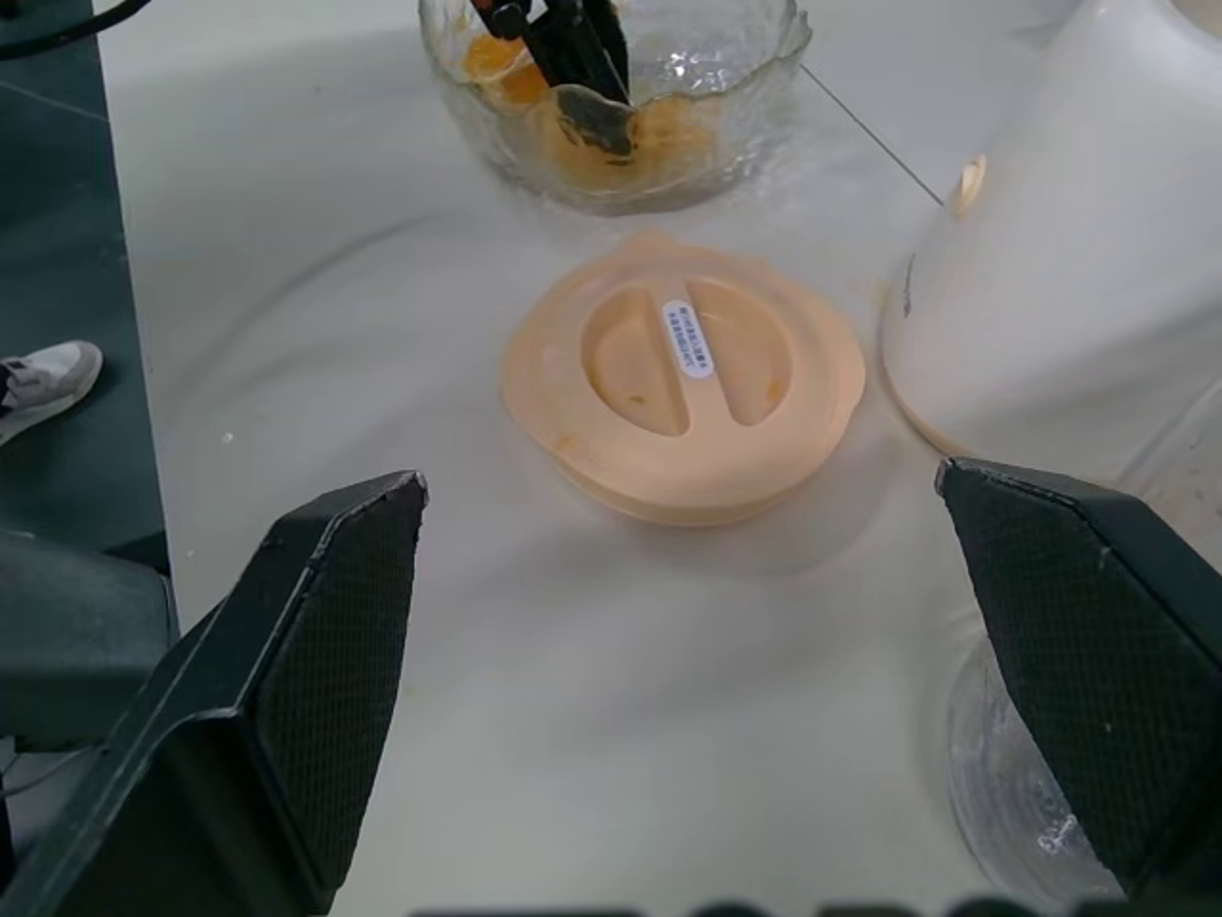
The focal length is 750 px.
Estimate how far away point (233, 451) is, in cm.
28.2
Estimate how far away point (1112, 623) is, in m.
0.067
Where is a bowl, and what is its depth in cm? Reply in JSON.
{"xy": [711, 62], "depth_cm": 41.2}
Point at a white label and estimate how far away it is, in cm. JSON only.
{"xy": [684, 329], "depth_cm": 29.0}
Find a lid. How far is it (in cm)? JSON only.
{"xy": [690, 383], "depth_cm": 27.7}
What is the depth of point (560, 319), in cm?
29.6
